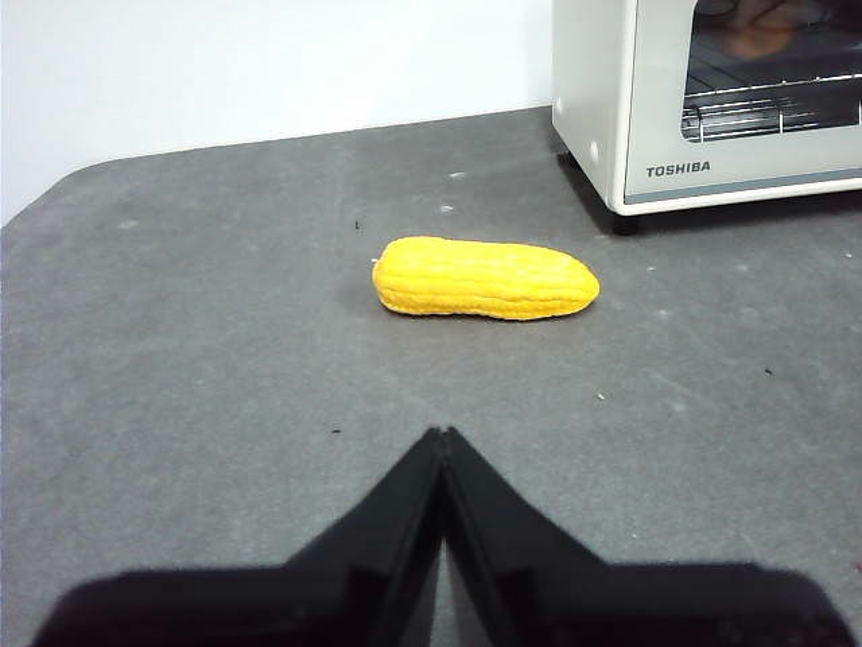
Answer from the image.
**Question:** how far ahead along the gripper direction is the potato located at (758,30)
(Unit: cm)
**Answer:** 28.3 centimeters

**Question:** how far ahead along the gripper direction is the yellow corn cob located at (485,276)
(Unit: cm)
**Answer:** 23.7 centimeters

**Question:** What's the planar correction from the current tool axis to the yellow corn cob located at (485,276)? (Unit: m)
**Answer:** Right by 0.025 meters and down by 0.027 meters

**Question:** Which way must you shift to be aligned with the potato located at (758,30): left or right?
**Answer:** Right

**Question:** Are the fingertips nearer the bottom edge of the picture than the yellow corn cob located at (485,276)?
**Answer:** Yes

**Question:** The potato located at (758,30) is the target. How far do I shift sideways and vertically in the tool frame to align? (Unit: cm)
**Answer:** Right by 18.1 centimeters and up by 10.6 centimeters

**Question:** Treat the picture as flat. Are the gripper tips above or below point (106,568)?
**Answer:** Above

